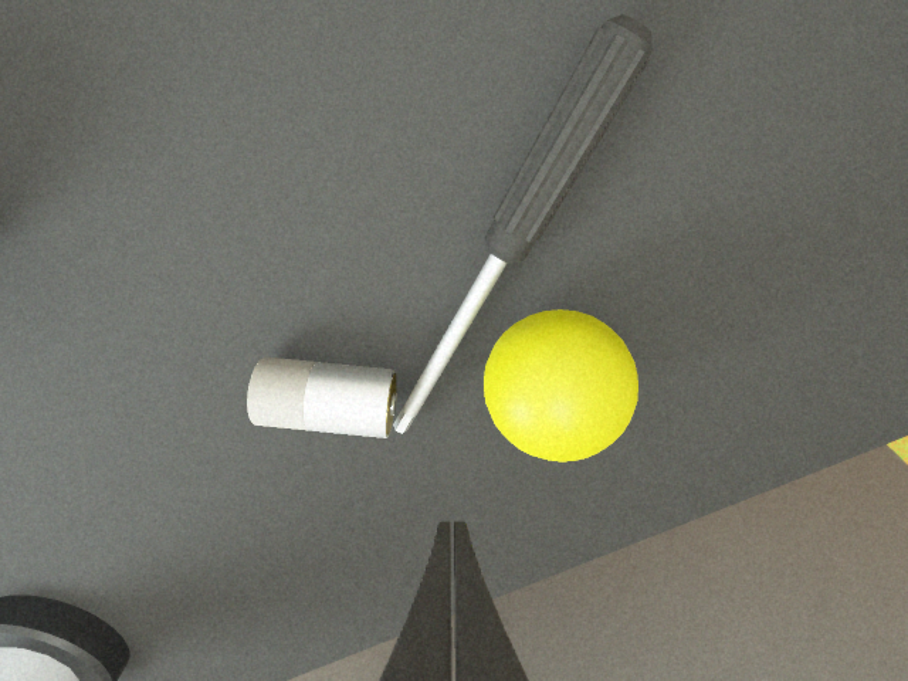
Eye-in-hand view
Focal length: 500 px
- What about the screwdriver, within 5.3 cm of the jaw tips? (Y/N)
- N
- What about the ball, within 3 cm of the jaw tips? (Y/N)
- N
- What about the battery, within 10 cm of the jaw tips? (Y/N)
- Y
- What about the point at (x=142, y=43), within 8 cm of the jaw tips? (Y/N)
- N
- What about the point at (x=17, y=627), within 20 cm of the jaw tips? (Y/N)
- N
- What about the point at (x=851, y=20), within 40 cm of the jaw tips? (Y/N)
- Y
